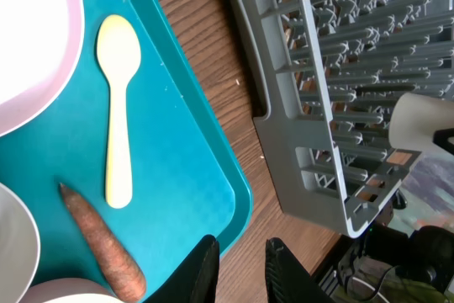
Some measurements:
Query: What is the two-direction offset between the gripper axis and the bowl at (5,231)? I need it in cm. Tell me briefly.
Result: Move the gripper 16.6cm left and 6.2cm down.
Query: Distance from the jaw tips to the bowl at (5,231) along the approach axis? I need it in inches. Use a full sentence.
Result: Measured along the approach axis, the fingertips are short of the bowl at (5,231) by 2.9in.
